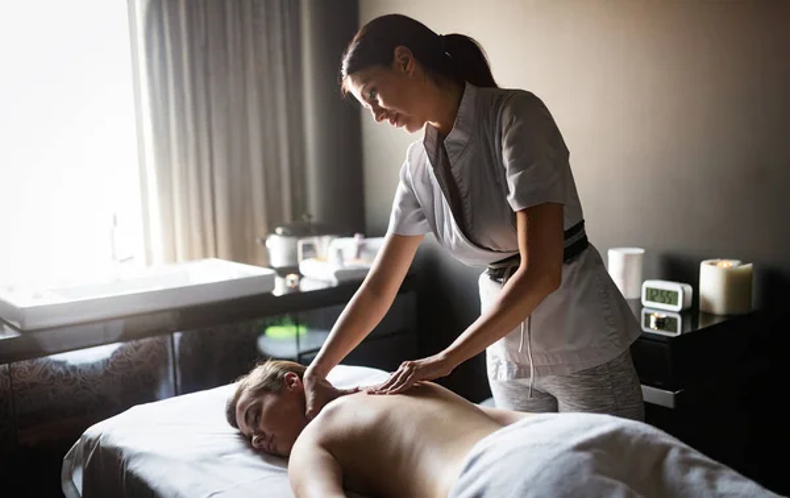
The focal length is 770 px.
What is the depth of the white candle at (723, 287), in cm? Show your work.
Edge pixels: (726, 259), (726, 315)
Real size ≈ 16.1 cm
Size in pixels = 315 - 259 = 56 px
Distance from the camera = focal length × real size / size in pixels = 770 × 16.1 / 56 = 221.4 cm
